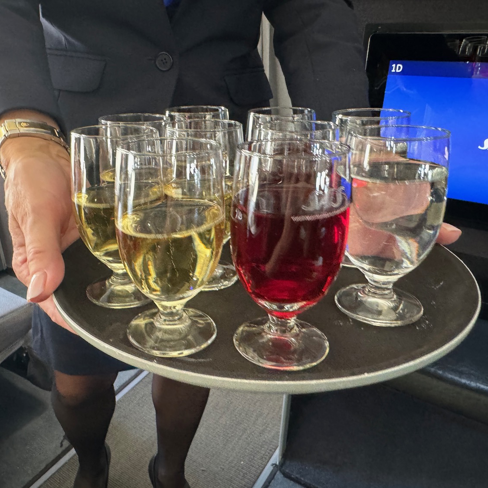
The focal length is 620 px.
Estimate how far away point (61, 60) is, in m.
0.64
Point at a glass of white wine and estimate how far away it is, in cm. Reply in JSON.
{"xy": [170, 237], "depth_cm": 38.3}
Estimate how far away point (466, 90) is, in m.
0.77
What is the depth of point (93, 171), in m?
0.45
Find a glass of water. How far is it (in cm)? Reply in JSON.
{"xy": [394, 217], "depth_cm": 41.5}
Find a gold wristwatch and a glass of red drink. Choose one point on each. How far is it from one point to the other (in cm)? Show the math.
Gold wristwatch: pixel (24, 131), depth ≈ 51.6 cm
Glass of red drink: pixel (287, 243), depth ≈ 36.7 cm
Gap across the image ≈ 22.3 cm
Depth gap = 51.6 − 36.7 = 14.9 cm
Distance = √(gap across the image² + depth gap²) = √(22.3² + 14.9²) = 26.8 cm
